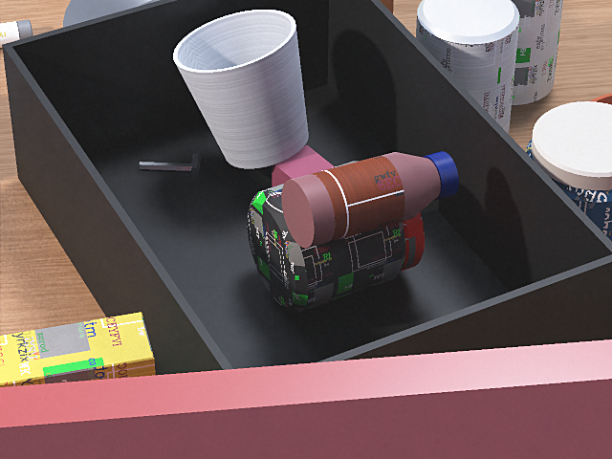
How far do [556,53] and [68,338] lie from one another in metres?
0.573

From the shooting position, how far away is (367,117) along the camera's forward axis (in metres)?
1.438

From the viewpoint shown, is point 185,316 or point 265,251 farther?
point 265,251

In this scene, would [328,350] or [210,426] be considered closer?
[210,426]

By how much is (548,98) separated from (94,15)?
371 mm

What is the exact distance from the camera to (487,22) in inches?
53.81

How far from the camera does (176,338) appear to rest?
115.6 centimetres

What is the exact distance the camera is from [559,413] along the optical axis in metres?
0.707

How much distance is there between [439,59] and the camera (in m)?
1.371

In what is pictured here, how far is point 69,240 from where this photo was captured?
52.07 inches

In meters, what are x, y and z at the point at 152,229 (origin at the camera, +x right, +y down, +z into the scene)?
(-0.109, 0.000, 1.357)

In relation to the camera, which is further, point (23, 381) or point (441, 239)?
point (441, 239)

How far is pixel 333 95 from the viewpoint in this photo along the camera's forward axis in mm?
1478

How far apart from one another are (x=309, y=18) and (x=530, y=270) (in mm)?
289

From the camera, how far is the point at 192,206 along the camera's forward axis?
1.377 meters

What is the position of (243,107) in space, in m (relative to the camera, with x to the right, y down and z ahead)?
(-0.043, -0.085, 1.327)

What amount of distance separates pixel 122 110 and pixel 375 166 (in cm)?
26.3
